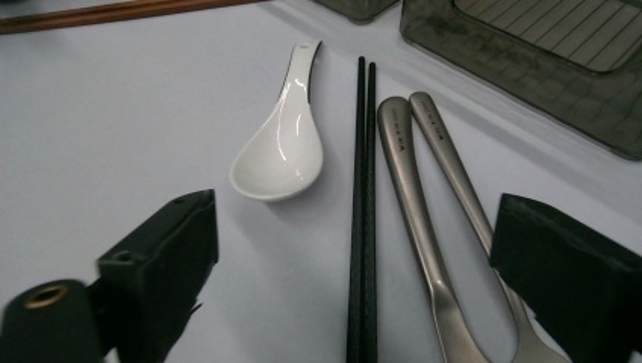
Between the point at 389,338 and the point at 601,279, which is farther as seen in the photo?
the point at 389,338

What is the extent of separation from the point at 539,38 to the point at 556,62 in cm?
6.5

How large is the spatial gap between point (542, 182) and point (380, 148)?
0.075m

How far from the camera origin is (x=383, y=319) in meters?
0.125

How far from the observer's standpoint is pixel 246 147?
0.535 feet

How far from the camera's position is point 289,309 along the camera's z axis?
0.131 m

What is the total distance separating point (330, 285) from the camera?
135mm

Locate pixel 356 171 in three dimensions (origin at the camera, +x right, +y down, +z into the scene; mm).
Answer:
(17, -5, 161)

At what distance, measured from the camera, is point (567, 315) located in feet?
0.221

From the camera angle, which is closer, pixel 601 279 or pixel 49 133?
pixel 601 279

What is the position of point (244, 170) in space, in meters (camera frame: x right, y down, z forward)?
(-0.035, -0.005, 0.152)

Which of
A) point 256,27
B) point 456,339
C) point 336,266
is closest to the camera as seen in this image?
point 456,339

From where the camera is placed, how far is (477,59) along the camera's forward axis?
0.181 meters

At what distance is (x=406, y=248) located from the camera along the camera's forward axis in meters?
0.140

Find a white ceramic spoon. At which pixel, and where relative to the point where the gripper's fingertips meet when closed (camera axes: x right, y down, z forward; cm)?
[280,152], offset (-2.8, -2.1, 5.0)

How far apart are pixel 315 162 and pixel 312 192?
1.6cm

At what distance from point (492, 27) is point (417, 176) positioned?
8.6 cm

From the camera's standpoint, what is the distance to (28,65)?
0.244m
